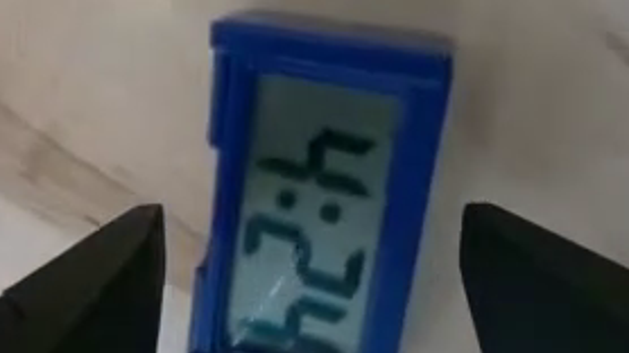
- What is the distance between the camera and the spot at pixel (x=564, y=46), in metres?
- 0.110 m.
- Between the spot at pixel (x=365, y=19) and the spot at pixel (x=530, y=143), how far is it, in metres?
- 0.032 m.
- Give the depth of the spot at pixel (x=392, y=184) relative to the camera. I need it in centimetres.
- 10.5 cm.
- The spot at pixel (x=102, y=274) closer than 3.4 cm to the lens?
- No.
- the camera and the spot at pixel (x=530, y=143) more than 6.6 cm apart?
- Yes.
